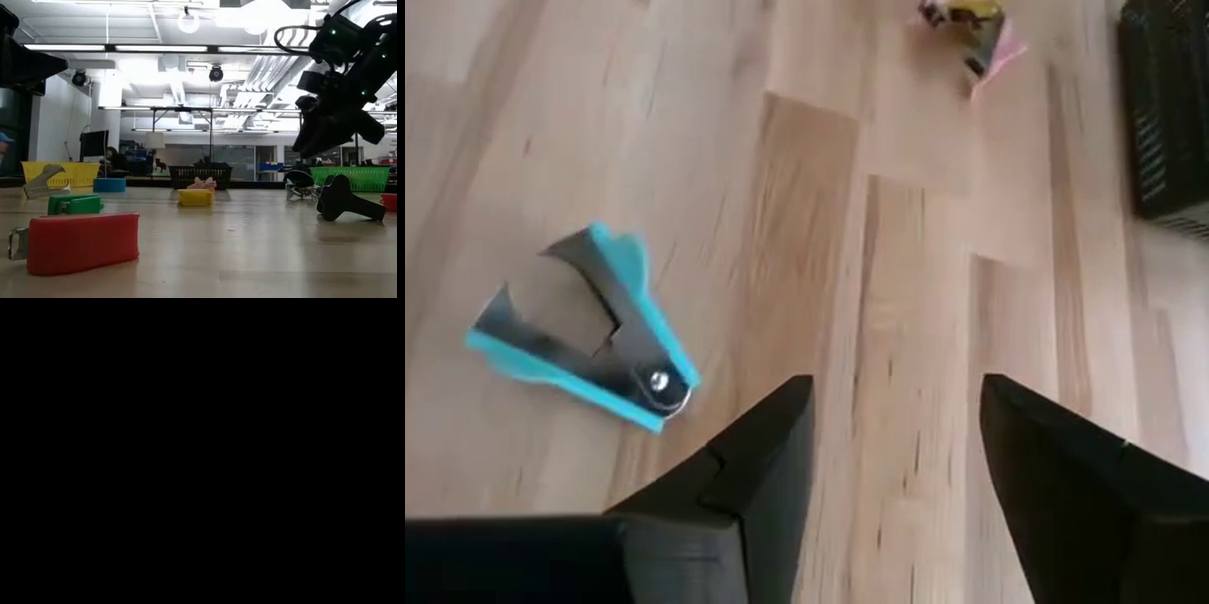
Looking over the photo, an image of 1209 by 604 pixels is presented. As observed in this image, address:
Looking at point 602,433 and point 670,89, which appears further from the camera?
point 670,89

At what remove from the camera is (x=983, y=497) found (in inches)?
7.69

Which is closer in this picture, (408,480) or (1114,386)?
(408,480)

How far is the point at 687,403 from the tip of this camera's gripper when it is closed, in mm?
85

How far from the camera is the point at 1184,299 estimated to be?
0.253 meters

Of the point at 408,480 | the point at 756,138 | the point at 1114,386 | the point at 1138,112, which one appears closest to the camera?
the point at 408,480

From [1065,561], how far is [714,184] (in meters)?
0.156

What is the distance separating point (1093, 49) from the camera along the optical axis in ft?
0.901

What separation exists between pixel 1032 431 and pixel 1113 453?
0.041ft

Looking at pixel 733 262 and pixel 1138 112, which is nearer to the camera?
pixel 733 262

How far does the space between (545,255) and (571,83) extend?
5.9cm

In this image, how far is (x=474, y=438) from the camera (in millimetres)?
151

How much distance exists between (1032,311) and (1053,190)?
62mm

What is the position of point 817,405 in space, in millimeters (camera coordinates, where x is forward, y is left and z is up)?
(184, -4, -35)

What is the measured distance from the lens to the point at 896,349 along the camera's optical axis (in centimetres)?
19.8

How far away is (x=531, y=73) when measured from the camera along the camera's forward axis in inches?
6.98

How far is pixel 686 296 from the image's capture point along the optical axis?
17.8 cm

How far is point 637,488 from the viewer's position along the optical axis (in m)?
0.161

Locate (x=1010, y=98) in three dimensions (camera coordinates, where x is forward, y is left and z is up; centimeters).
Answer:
(24.6, -9.5, 9.5)

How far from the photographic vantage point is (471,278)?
0.160 metres

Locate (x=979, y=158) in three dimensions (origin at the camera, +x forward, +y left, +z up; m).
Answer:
(0.232, -0.075, 0.063)

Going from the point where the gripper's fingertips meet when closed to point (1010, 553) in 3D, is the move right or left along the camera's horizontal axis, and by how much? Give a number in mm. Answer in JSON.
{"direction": "right", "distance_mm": 55}

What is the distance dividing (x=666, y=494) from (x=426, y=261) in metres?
0.132

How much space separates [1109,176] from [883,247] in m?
0.138

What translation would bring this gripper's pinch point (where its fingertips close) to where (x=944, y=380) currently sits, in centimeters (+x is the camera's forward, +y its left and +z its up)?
(9.4, -3.2, -1.1)

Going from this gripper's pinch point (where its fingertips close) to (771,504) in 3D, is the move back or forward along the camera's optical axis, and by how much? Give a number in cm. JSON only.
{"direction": "back", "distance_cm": 3.6}

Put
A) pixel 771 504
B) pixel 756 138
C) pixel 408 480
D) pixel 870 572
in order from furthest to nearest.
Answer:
pixel 756 138, pixel 870 572, pixel 408 480, pixel 771 504
